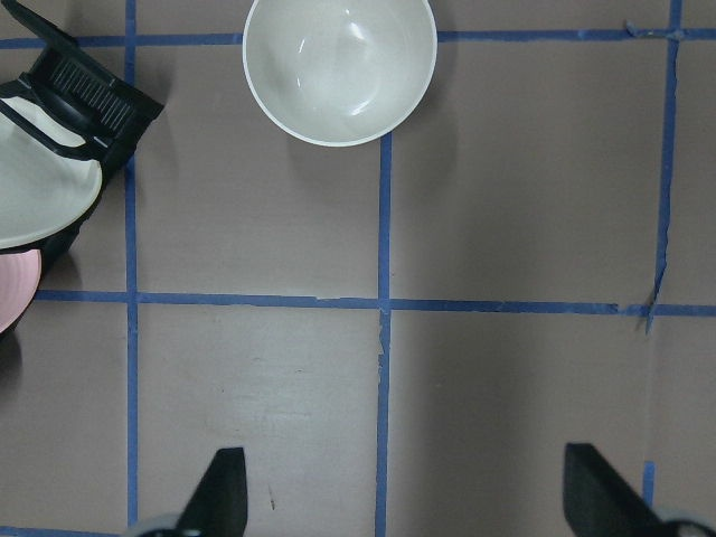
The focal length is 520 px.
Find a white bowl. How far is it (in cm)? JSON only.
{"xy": [339, 69], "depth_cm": 45.4}
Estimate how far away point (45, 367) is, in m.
0.50
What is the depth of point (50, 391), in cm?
50.3
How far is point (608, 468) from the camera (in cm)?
12.8
